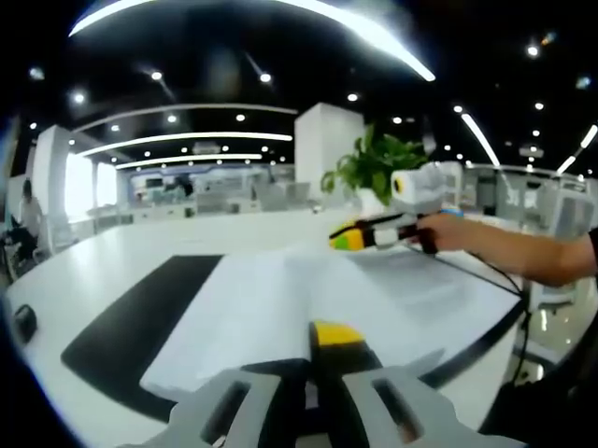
How far back from the lens is the spot at [471, 189]? Answer: About 3.71 meters
Which one is less deep in the scene, the spot at [320, 161] or the spot at [322, 306]? Answer: The spot at [322, 306]
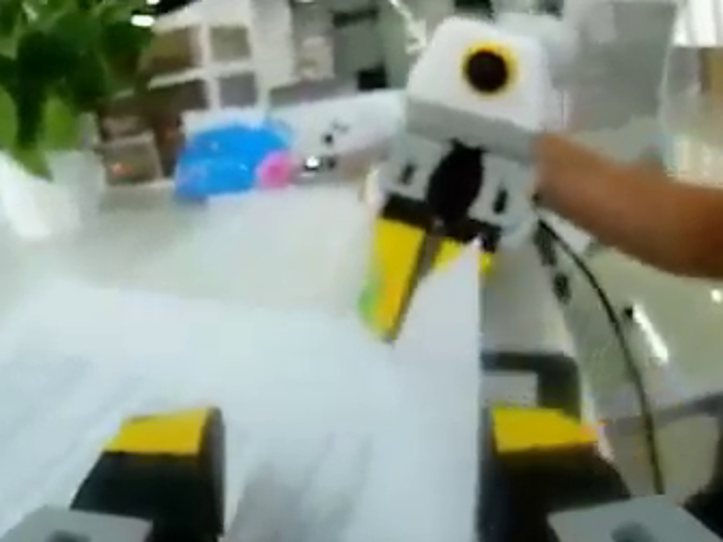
How far back from the lens is the spot at [78, 190]? Answer: About 0.46 meters
Which one is less deep in the scene, the spot at [1, 76] or the spot at [397, 13]? Answer: The spot at [1, 76]
